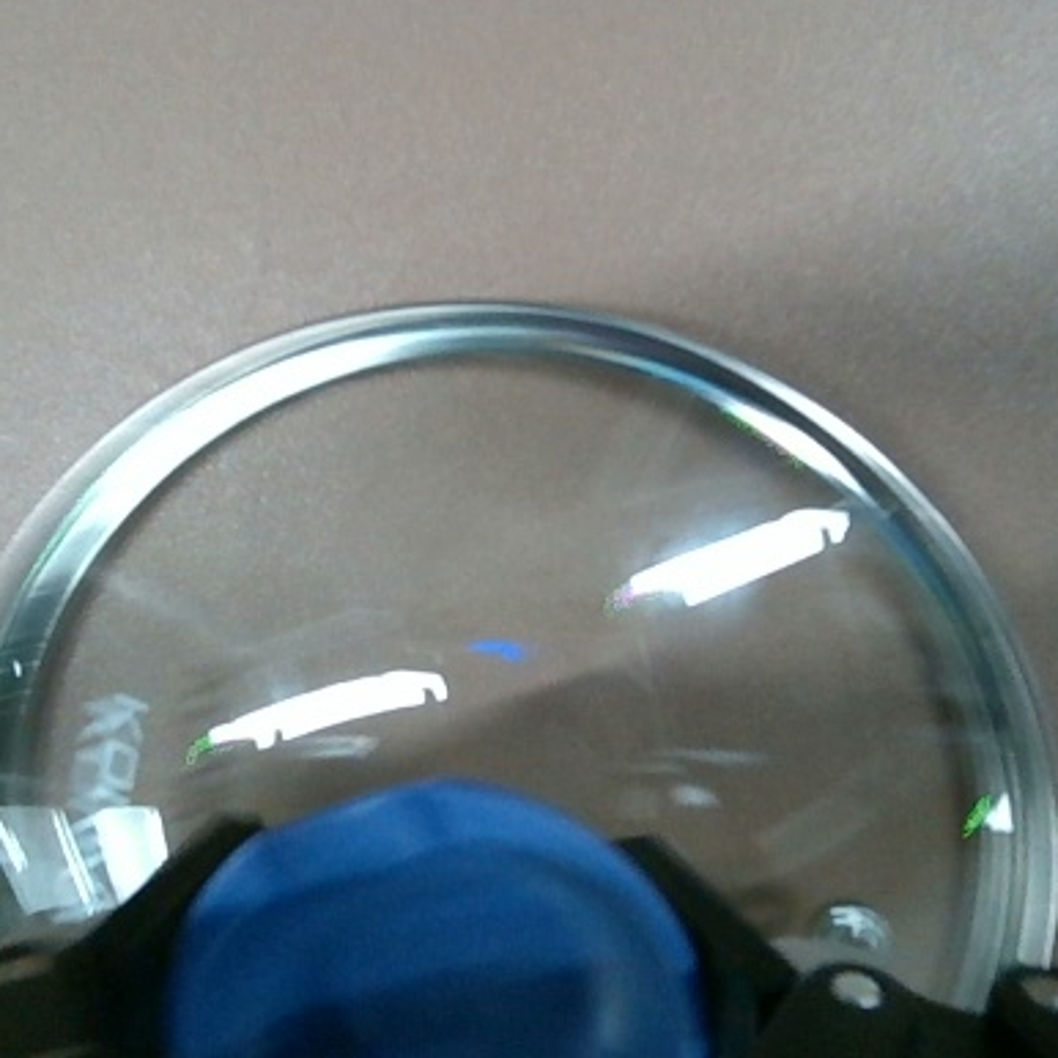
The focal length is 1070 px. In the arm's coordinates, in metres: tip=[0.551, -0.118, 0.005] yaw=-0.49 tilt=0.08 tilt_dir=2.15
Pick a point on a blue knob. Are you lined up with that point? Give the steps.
Blue knob: pixel (437, 971)
Spot straight below the gripper: (443, 901)
Error right in the picture ≈ 0.006 m
Error up in the picture ≈ 0.011 m (measured in the arm's xy plane; from this camera angle, the point appears below the landing spot)
Picture right, in the arm's axes = (cos(yaw), sin(yaw)) = (cos(-0.49), sin(-0.49)) = (0.882, -0.471)
Picture up, in the arm's axes = (-sin(yaw), cos(yaw)) = (0.471, 0.882)
Move = error right × picture right + error up × picture up = 0.006 × (0.882, -0.471) + 0.011 × (0.471, 0.882) = (0.010, 0.007) m
Goal = tip + move = (0.551, -0.118) + (0.010, 0.007) = (0.561, -0.111) m
Length of the move = √(0.010² + 0.007²) = 0.012 m
Lined up (within 0.02 m)? 0.012 < 0.02, so yes
